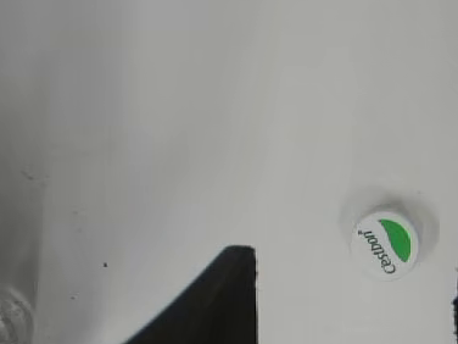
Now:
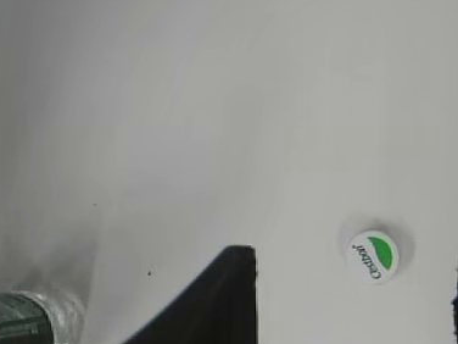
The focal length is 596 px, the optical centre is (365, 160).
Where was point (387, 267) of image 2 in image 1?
[404, 258]
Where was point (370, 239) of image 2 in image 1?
[382, 223]
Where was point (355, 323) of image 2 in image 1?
[363, 325]
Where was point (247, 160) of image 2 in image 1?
[221, 120]
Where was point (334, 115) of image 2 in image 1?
[331, 59]
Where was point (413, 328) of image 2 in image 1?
[436, 332]
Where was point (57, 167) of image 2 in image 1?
out of view
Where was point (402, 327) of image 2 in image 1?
[423, 330]
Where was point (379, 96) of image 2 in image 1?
[390, 33]
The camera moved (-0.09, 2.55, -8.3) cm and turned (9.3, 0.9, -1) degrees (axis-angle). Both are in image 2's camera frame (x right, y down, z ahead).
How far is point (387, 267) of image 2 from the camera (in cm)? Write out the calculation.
In image 1: (404, 258)
Lens distortion: small
Without the rotation = (404, 258) rotated by (-9.3, -0.9, 1) degrees = (393, 361)
Parallax in y = 361 − 267 = 94 px
Pixels from centre = 361 − 160 = 201 px
Depth = (focal length × move down − pixels from centre × move ahead) / parallax = (596 × 2.55 − 201 × (-8.3)) / 94 = (1519.8 − (-1668.3)) / 94 = 3188.1 / 94 = 33.9 cm
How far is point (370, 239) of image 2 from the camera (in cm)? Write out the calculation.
In image 1: (382, 223)
Lens distortion: small
Without the rotation = (382, 223) rotated by (-9.3, -0.9, 1) degrees = (371, 324)
Parallax in y = 324 − 239 = 85 px
Pixels from centre = 324 − 160 = 164 px
Depth = (focal length × move down − pixels from centre × move ahead) / parallax = (596 × 2.55 − 164 × (-8.3)) / 85 = (1519.8 − (-1361.2)) / 85 = 2881 / 85 = 33.9 cm
